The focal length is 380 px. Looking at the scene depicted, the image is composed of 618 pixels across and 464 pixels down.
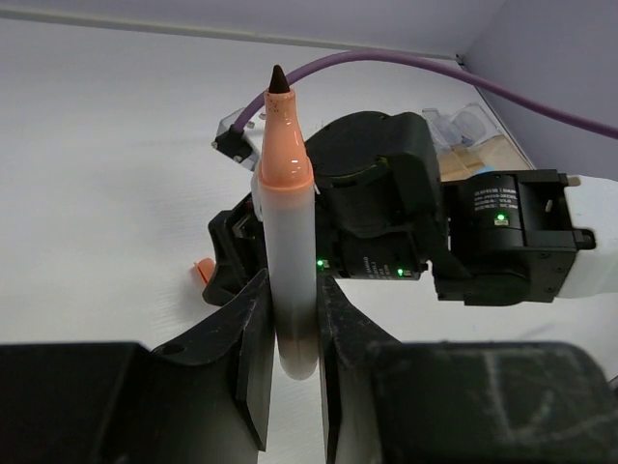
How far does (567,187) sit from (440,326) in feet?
0.986

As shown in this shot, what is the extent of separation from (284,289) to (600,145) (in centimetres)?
83.1

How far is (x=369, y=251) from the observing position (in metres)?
0.253

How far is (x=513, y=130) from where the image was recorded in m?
0.841

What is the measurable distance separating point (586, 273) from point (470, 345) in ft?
0.748

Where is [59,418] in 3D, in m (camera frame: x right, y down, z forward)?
(-0.021, 0.015, 0.031)

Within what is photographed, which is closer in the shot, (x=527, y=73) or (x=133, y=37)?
(x=133, y=37)

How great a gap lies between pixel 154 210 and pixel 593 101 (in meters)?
0.792

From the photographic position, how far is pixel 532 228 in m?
0.215

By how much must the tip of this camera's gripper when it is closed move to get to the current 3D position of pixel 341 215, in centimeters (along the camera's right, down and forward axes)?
(2.3, -2.9, 7.3)

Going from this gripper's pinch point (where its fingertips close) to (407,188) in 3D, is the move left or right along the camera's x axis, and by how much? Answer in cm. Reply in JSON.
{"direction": "right", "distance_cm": 5.7}

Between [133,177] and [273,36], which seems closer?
[133,177]

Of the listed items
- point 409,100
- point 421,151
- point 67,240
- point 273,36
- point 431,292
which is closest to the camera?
point 421,151

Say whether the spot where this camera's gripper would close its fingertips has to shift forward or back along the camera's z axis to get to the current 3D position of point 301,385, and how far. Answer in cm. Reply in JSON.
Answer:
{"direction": "back", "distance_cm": 10.2}

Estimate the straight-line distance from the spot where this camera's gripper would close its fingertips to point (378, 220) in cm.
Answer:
8.8

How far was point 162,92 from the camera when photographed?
505 millimetres

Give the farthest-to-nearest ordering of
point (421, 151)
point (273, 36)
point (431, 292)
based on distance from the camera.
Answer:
1. point (273, 36)
2. point (431, 292)
3. point (421, 151)

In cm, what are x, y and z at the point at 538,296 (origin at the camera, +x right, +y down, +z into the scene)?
(14.0, 3.6, 23.1)

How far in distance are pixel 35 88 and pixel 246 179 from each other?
265mm

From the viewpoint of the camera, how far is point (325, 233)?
10.19 inches

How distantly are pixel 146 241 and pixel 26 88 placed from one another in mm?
238

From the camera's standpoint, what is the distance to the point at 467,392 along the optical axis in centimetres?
3.2

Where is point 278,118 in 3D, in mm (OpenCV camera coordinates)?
(-8, -28, 87)

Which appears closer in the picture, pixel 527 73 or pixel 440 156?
pixel 440 156

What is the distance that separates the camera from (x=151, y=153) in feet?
1.488

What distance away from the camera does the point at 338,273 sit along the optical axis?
10.75 inches

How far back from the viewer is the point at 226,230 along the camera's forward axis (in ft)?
0.859
